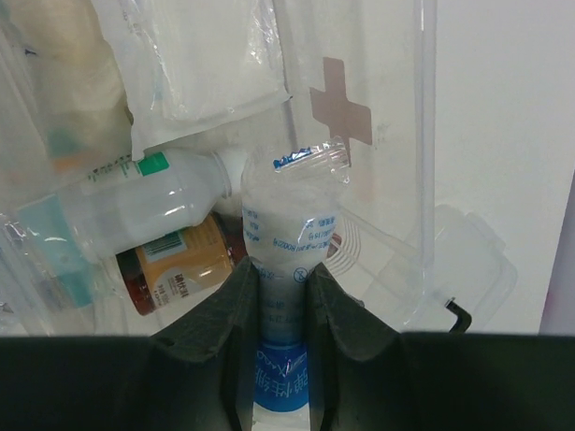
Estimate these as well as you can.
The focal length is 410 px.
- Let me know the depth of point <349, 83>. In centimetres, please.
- 19.4cm
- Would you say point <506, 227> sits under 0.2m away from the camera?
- Nope
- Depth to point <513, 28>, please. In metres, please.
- 0.322m
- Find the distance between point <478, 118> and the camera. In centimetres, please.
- 34.5cm
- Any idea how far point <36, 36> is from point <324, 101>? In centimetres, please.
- 13.4cm
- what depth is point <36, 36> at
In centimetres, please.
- 16.9cm
